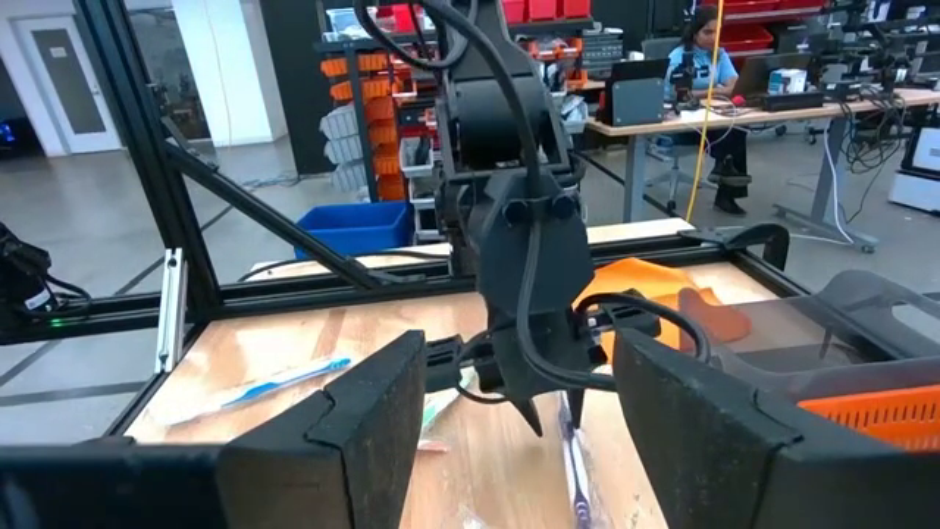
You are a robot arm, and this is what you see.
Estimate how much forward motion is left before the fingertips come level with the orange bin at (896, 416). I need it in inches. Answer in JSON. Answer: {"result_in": 7.2}
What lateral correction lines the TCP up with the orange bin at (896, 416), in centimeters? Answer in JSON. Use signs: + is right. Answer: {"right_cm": 29.4}
